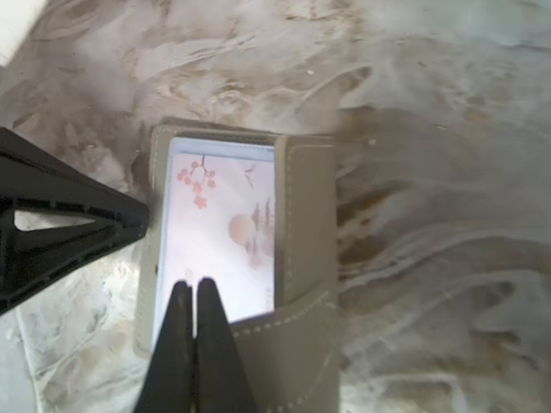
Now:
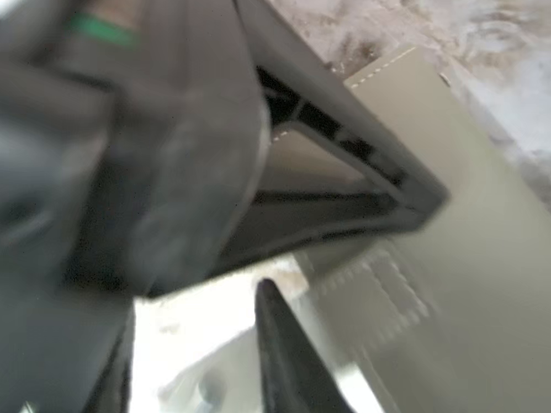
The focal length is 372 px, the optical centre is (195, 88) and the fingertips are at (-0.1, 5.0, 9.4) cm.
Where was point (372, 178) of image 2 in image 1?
[98, 219]
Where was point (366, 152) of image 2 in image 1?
[81, 207]
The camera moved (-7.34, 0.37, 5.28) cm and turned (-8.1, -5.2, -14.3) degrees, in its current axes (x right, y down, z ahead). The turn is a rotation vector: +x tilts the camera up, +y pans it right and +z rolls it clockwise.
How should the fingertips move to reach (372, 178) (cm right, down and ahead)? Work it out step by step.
Match in image 1: (98, 219)
Lens distortion: small
Corrected for the turn = (98, 219) rotated by (8.1, 5.2, 14.3) degrees = (114, 139)
Disparity in x = 114 - 372 = -258 px
Pixels from centre = 114 - 195 = -81 px
Depth = (focal length * move right - pixels from centre * move ahead) / disparity = (372 * (-7.34) - (-81) * 5.28) / (-258) = (-2730.48 - (-427.68)) / (-258) = -2302.8 / (-258) = 8.9 cm
Right of the camera ~ 4.3 cm
Down from the camera ~ 2.0 cm
Offset = (right, down, depth) - fingertips = (4.3, 2.0, 8.9) - (-0.1, 5.0, 9.4) = (4.4, -3.0, -0.5) cm
Between the fingers? no
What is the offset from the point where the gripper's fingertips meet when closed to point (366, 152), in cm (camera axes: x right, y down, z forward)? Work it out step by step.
Match in image 1: (81, 207)
Lens distortion: small
Corrected for the turn = (81, 207) rotated by (8.1, 5.2, 14.3) degrees = (102, 124)
Disparity in x = 102 - 366 = -264 px
Pixels from centre = 102 - 195 = -93 px
Depth = (focal length * move right - pixels from centre * move ahead) / disparity = (372 * (-7.34) - (-93) * 5.28) / (-264) = (-2730.48 - (-491.04)) / (-264) = -2239.44 / (-264) = 8.5 cm
Right of the camera = (x - centre x) * depth / focal length = (366 - 195) * 8.5 / 372 = 3.9 cm
Down from the camera = (y - centre y) * depth / focal length = (152 - 88) * 8.5 / 372 = 1.5 cm
Offset = (right, down, depth) - fingertips = (3.9, 1.5, 8.5) - (-0.1, 5.0, 9.4) = (4.0, -3.5, -0.9) cm
Between the fingers? no
